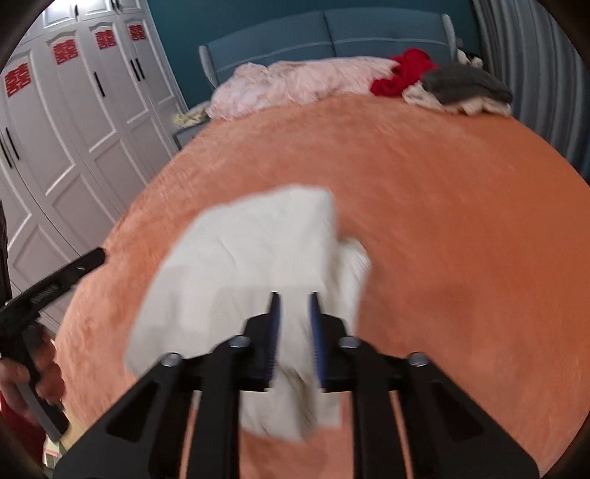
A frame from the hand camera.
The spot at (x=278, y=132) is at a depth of 0.777 meters.
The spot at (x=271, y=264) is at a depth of 0.227 meters.
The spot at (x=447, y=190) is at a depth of 0.370 meters.
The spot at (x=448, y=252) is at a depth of 0.283 meters.
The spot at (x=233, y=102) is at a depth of 1.145 meters.
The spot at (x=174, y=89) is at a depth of 1.545 meters.
